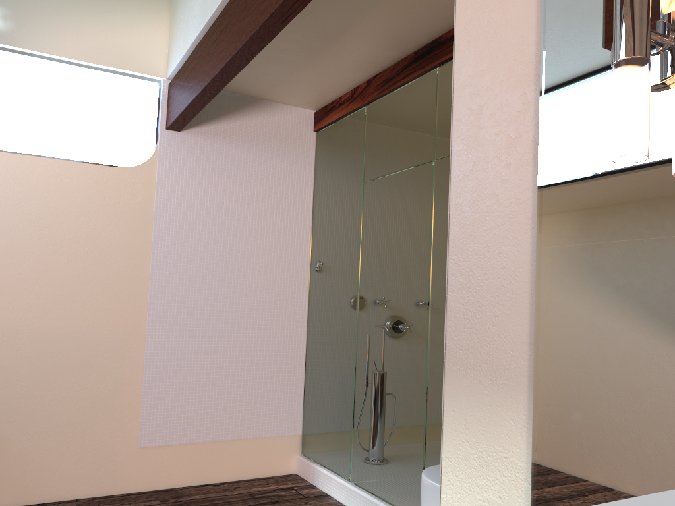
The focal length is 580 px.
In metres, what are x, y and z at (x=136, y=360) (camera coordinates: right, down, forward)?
(-1.20, 0.50, 3.49)

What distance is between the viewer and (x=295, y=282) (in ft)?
13.1

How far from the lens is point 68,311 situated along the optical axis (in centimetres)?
331

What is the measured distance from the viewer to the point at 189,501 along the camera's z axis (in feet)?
11.1

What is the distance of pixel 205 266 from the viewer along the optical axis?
3695mm

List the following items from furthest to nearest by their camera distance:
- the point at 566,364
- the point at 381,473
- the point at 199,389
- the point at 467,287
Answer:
the point at 199,389 > the point at 381,473 > the point at 467,287 > the point at 566,364

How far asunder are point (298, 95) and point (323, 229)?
0.90 metres

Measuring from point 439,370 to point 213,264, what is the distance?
1.68 metres

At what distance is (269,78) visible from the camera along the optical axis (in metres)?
3.59

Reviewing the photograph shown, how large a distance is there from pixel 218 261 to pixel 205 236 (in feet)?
0.59

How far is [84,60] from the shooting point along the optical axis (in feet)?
11.3

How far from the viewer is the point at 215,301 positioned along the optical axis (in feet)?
12.2

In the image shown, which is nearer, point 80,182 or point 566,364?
point 566,364

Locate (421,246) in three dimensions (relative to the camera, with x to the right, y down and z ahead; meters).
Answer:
(0.42, -0.15, 2.93)

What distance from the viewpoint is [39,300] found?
325 cm

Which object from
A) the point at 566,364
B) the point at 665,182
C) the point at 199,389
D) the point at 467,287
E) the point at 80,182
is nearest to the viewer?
the point at 665,182

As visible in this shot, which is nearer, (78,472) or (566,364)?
(566,364)

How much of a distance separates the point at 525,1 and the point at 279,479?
3445 millimetres

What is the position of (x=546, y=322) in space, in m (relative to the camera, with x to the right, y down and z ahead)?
(0.32, 0.07, 0.89)

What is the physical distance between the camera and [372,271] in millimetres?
3320

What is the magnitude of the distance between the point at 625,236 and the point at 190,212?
319cm

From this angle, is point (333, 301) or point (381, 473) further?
point (333, 301)

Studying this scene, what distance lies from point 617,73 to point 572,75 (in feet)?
0.57
